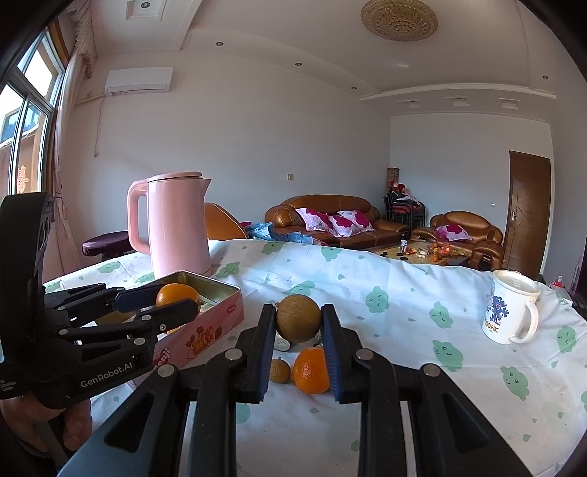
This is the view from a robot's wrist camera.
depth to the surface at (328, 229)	2.60 meters.
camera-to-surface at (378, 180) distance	4.12 meters.
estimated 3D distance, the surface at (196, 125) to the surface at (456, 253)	3.14 meters.
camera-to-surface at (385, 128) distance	4.00 meters.
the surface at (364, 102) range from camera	3.50 meters.
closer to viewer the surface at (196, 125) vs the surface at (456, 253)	The surface at (456, 253).
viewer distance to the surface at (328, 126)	3.20 meters.
